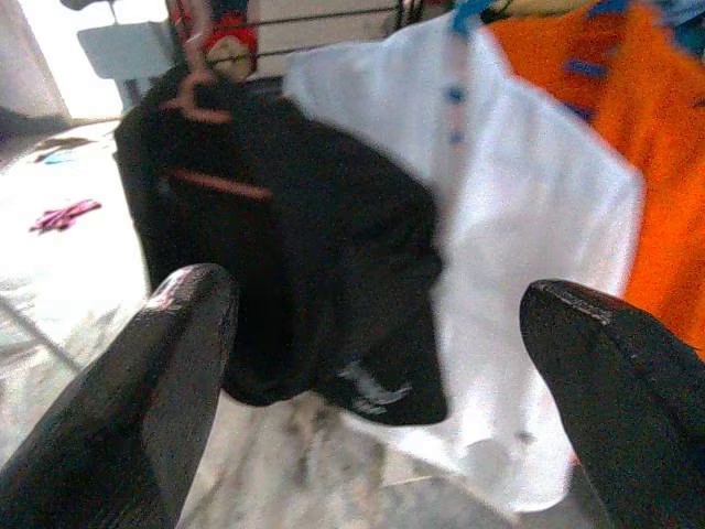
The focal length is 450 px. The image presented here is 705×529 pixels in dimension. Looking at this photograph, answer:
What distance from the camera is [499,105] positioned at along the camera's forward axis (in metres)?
0.383

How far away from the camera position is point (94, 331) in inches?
45.29

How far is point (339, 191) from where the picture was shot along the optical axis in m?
0.320

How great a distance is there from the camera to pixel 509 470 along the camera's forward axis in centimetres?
62.4

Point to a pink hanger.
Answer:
(188, 89)

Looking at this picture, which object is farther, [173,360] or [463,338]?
[463,338]

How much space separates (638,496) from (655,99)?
1.488 feet

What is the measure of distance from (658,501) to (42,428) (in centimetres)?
8.5

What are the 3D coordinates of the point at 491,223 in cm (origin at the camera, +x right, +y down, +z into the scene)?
(13.2, -4.1, 44.4)

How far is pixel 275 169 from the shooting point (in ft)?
1.021

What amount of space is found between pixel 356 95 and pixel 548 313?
39.9cm

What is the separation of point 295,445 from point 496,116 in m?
0.743

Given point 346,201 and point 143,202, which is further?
point 143,202

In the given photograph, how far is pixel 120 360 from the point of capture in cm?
6.4

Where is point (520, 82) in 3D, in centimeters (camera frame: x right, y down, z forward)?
(13.4, -15.0, 36.7)

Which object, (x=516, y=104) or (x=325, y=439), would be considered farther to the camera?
(x=325, y=439)

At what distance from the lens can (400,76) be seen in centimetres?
41.6

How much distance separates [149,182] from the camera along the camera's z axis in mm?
414
